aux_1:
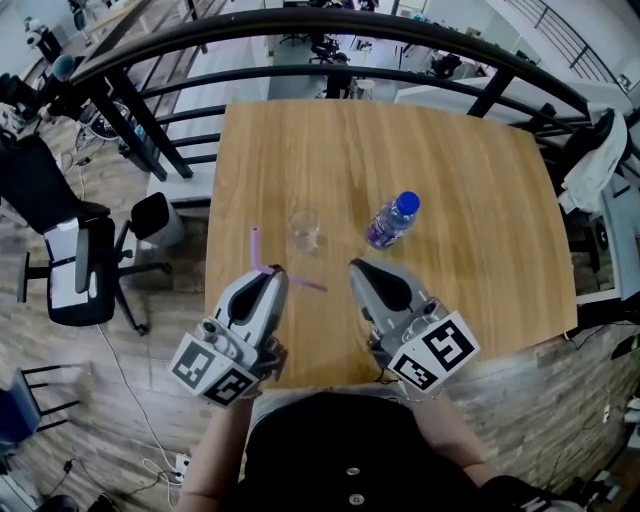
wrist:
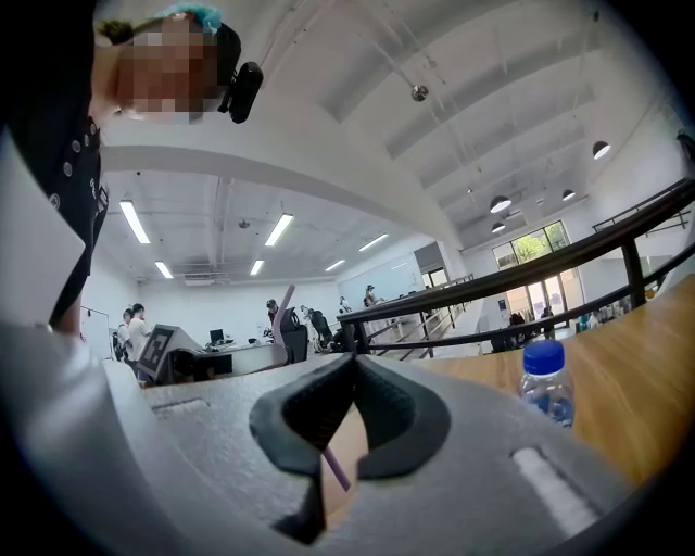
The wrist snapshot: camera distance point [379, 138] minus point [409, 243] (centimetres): -290
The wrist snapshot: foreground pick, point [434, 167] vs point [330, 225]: point [434, 167]
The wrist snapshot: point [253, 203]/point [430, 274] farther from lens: point [430, 274]
